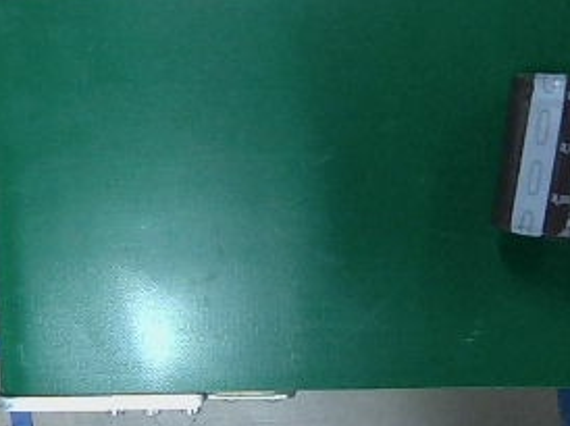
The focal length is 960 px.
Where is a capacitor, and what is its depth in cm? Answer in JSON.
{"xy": [546, 183], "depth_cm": 31.3}
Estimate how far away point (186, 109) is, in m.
0.35
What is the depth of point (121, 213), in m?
0.35
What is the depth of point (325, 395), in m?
0.42
